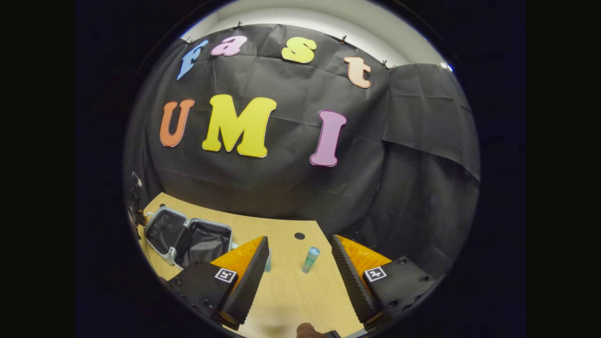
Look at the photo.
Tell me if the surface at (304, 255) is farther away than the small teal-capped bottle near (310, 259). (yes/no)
yes
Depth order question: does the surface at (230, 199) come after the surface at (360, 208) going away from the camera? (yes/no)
no
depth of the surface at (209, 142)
65.7 centimetres
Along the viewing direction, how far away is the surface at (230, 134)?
67.0 centimetres
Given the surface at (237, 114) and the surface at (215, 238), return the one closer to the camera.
the surface at (215, 238)
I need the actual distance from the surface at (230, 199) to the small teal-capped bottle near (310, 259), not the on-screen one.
55.0 centimetres
